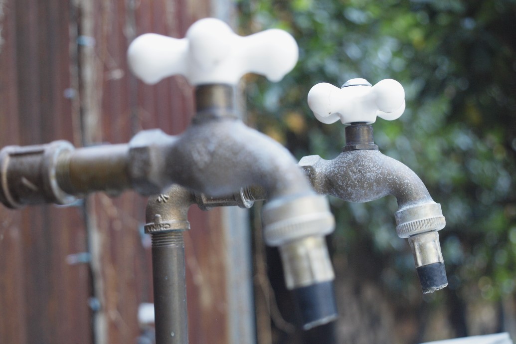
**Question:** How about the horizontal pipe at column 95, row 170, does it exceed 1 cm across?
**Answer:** Yes

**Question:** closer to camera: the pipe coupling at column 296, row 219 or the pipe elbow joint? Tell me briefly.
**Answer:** the pipe coupling

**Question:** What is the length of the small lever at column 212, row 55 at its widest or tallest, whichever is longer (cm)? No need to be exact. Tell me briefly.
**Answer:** 8 cm, roughly.

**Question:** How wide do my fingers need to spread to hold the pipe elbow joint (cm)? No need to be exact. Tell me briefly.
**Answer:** About 4 cm, judging by the image.

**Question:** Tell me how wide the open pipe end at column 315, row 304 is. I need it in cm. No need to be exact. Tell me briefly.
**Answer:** I'd put it at 2 cm.

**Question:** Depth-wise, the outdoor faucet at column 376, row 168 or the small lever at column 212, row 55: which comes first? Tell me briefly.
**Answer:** Pretty sure it's the small lever.

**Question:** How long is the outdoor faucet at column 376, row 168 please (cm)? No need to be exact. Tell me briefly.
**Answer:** Roughly 13 cm.

